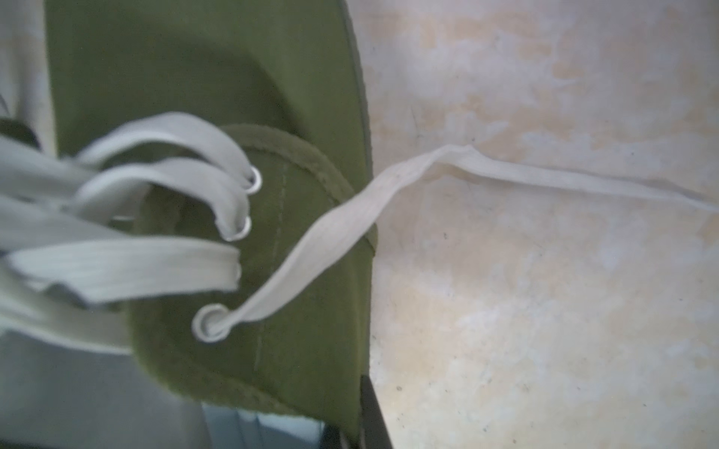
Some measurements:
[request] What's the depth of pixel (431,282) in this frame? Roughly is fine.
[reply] 138 mm.
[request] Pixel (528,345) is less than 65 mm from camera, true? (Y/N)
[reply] N.
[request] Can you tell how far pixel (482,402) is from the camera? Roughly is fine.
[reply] 153 mm.
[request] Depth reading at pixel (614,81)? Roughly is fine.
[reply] 117 mm.
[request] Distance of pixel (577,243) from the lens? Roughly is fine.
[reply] 133 mm.
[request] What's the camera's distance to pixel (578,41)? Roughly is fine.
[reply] 114 mm.
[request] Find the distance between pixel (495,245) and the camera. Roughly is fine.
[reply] 133 mm.
